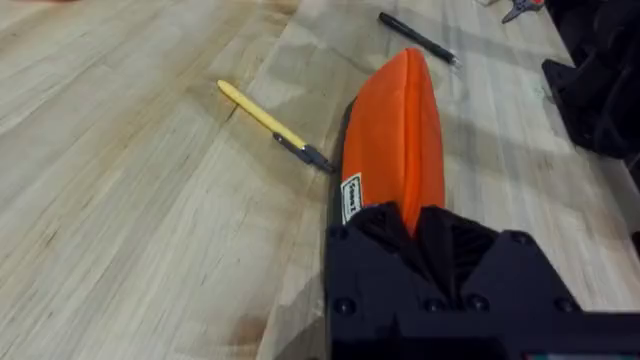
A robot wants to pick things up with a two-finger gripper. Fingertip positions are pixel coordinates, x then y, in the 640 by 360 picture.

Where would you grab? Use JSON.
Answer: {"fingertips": [[257, 135], [282, 120]]}

